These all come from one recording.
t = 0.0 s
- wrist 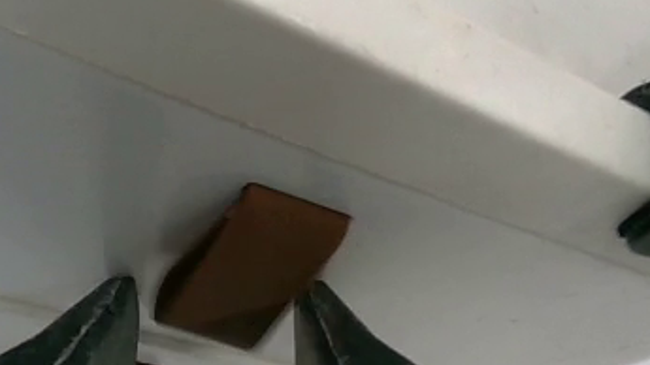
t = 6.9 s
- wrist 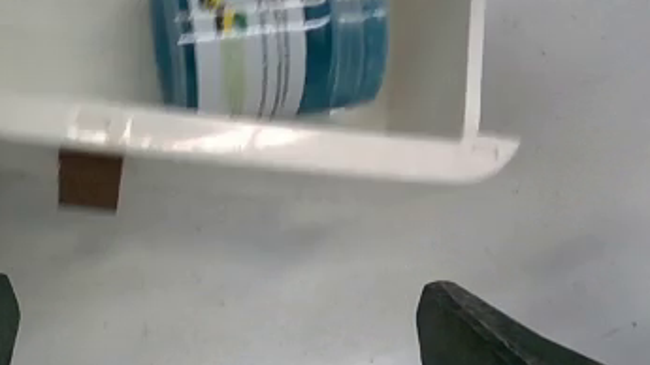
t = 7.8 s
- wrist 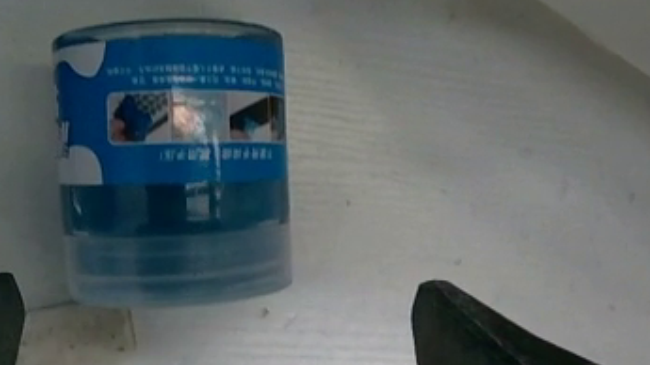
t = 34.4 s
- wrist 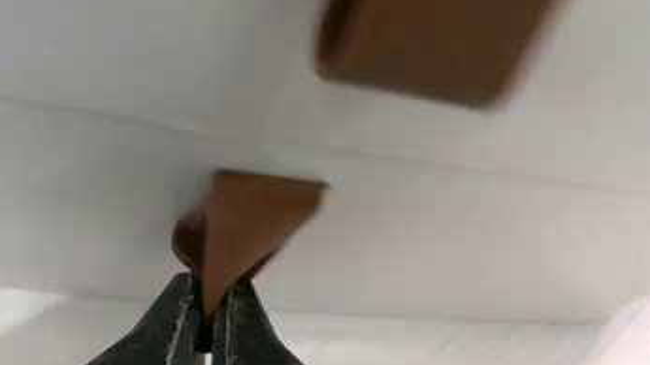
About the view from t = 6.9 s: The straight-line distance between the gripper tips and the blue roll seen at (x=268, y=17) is 108 mm.
